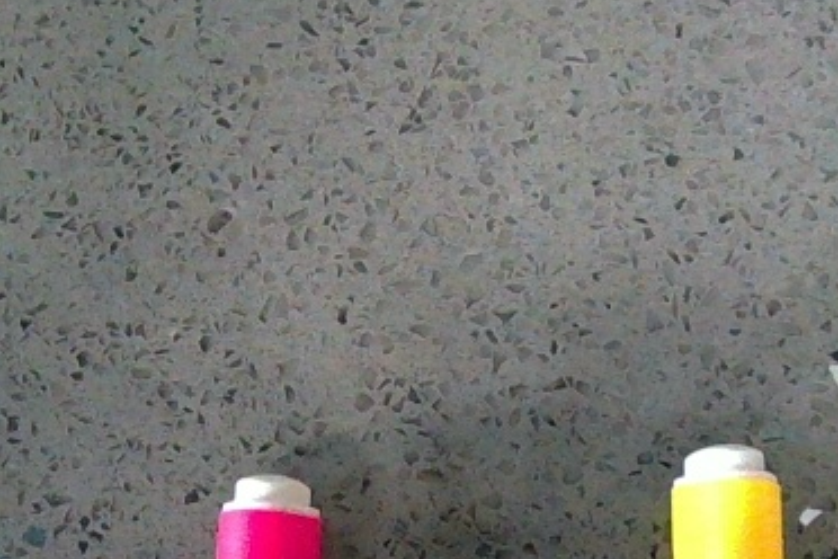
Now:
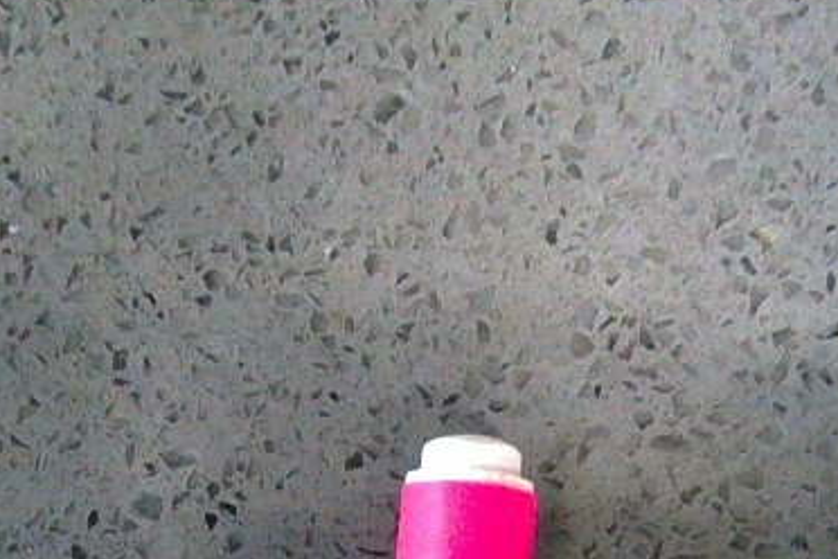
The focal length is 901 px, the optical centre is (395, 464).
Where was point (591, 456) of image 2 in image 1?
[371, 487]
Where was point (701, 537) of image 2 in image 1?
[455, 546]
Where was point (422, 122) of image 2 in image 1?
[244, 232]
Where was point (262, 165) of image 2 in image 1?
[122, 268]
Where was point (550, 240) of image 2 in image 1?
[341, 320]
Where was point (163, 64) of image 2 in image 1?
[45, 190]
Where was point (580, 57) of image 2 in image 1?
[365, 177]
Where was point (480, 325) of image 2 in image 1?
[288, 389]
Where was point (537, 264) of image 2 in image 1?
[331, 340]
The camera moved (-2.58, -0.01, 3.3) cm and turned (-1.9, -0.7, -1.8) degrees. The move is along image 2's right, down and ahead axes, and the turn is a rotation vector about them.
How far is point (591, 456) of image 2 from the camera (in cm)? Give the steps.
In image 1: (371, 487)
Lens distortion: small
With the camera's turn undone = (371, 487) rotated by (1.9, 0.7, 1.8) degrees = (382, 457)
Parallax in x = 382 - 591 = -209 px
Pixels from centre = 382 - 395 = -13 px
Depth = (focal length × move right - pixels from centre × move ahead) / parallax = (901 × (-2.58) - (-13) × 3.3) / (-209) = (-2324.58 - (-42.9)) / (-209) = -2281.68 / (-209) = 10.9 cm
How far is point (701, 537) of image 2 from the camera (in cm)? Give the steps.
In image 1: (455, 546)
Lens distortion: small
With the camera's turn undone = (455, 546) rotated by (1.9, 0.7, 1.8) degrees = (464, 518)
Parallax in x = 464 - 701 = -237 px
Pixels from centre = 464 - 395 = 69 px
Depth = (focal length × move right - pixels from centre × move ahead) / parallax = (901 × (-2.58) - 69 × 3.3) / (-237) = (-2324.58 - 227.7) / (-237) = -2552.28 / (-237) = 10.8 cm
